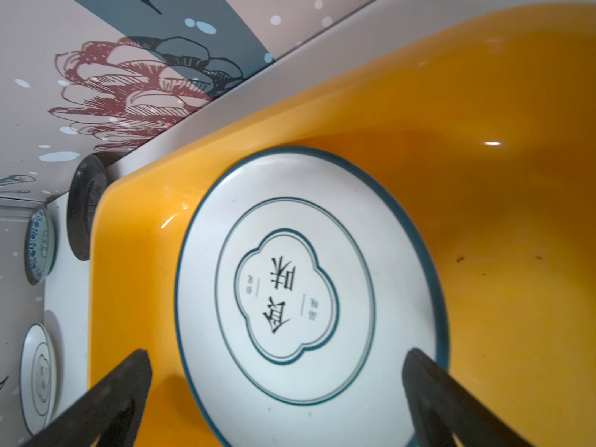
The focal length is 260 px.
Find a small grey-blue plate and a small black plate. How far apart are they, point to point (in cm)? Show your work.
Small grey-blue plate: pixel (40, 243), depth ≈ 53.6 cm
Small black plate: pixel (86, 208), depth ≈ 41.3 cm
Gap across the image ≈ 20.1 cm
Depth gap = 53.6 - 41.3 = 12.3 cm
Total distance = √(gap across the image² + depth gap²) = √(20.1² + 12.3²) = 23.6 cm
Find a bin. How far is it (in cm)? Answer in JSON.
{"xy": [505, 188], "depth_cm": 13.3}
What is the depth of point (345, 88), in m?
0.114
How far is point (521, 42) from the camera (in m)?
0.084
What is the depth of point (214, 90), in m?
0.282
